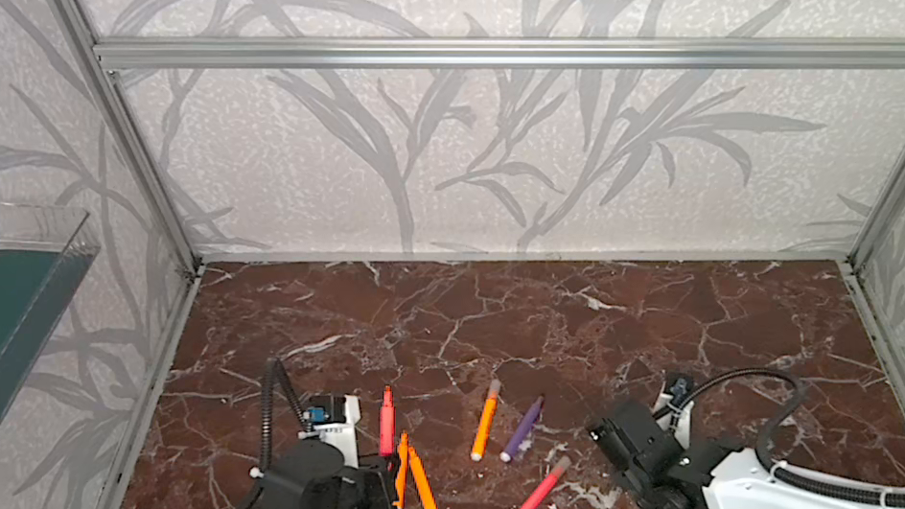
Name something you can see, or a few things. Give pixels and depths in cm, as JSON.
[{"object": "aluminium frame horizontal bar", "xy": [109, 52], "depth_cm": 95.5}]
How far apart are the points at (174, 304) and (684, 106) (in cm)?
91.5
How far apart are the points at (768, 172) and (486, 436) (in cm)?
63.6
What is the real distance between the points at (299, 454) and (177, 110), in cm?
67.1
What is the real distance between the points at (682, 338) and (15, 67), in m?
0.98
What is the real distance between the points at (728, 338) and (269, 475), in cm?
78.4
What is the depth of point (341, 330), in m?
1.14
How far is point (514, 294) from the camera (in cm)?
118.8
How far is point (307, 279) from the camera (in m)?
1.22
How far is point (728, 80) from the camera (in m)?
1.03
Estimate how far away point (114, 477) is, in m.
1.03
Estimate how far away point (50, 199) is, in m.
0.91
